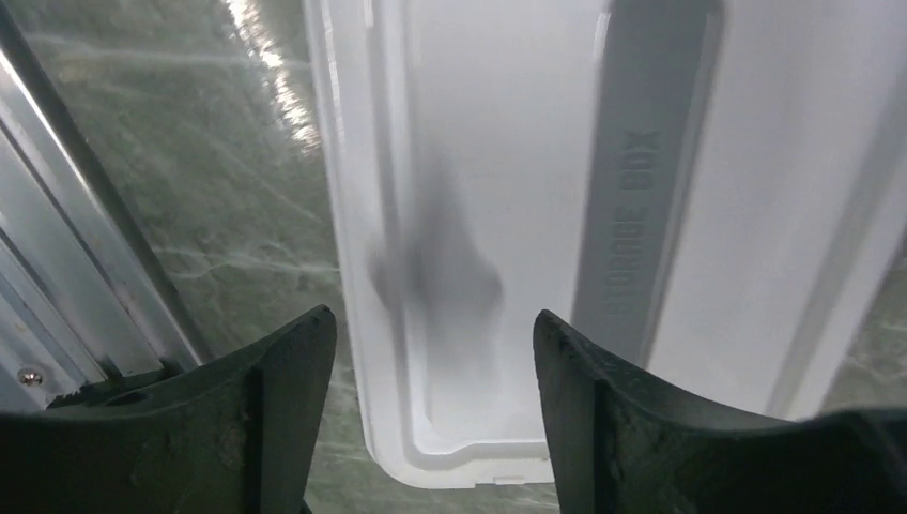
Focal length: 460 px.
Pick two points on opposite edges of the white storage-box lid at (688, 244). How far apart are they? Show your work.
Physical size ≈ 23.0 cm
Edges: (337, 244), (897, 244)
Size in pixels = 897 − 337 = 560 px
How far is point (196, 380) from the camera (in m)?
0.084
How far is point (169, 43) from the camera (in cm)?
15.4
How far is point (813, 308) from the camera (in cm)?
20.5
